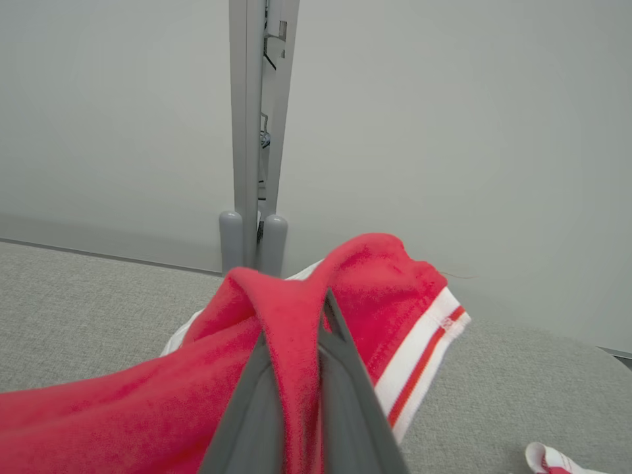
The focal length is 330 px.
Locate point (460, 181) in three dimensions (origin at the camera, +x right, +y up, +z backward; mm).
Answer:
(194, 75, -451)

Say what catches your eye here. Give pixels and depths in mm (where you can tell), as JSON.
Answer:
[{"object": "striped cuff", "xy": [419, 356]}, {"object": "garment", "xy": [77, 415]}, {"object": "grey post", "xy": [254, 131], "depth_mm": 429}]

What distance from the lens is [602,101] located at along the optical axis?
36.3 centimetres

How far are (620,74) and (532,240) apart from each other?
0.799 ft

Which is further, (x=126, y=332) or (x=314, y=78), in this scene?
(x=314, y=78)

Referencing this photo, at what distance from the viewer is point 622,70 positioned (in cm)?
34.0

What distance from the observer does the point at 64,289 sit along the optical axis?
0.809ft

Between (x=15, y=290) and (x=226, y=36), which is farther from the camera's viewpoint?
(x=226, y=36)

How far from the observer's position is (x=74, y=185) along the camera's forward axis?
497mm

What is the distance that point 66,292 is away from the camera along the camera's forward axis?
0.800 ft

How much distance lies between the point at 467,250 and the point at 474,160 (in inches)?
6.59

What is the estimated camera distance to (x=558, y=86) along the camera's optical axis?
35.8 centimetres

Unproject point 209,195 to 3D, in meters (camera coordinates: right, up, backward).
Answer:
(-0.166, 0.063, -0.501)

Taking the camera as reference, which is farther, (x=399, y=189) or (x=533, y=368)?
(x=399, y=189)

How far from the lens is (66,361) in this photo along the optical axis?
0.20m

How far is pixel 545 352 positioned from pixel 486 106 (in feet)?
0.89

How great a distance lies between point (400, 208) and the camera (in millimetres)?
494

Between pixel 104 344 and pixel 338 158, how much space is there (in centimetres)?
34.0
